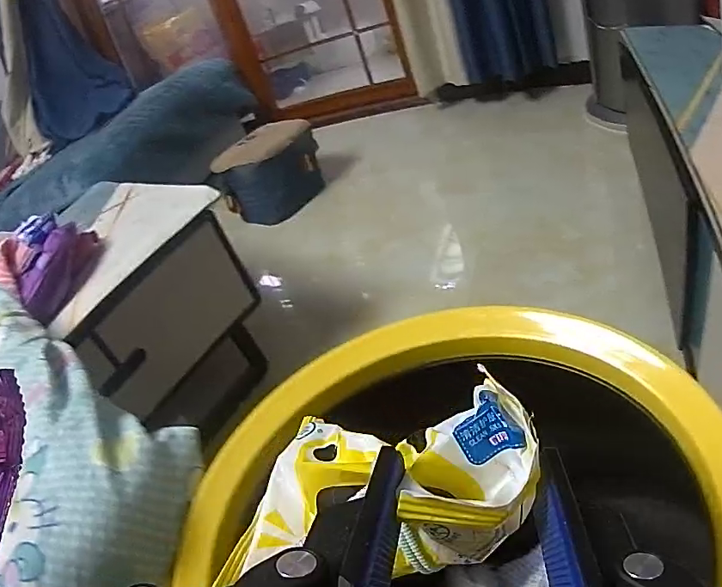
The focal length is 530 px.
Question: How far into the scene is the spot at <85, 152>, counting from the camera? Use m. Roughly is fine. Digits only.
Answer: 1.7

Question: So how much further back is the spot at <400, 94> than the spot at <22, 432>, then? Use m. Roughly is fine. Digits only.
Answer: 1.9

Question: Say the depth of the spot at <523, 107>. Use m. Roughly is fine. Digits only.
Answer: 1.8

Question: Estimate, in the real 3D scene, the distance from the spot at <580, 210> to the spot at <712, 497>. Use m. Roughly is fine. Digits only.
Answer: 1.1

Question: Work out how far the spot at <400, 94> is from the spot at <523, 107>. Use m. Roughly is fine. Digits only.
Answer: 0.6

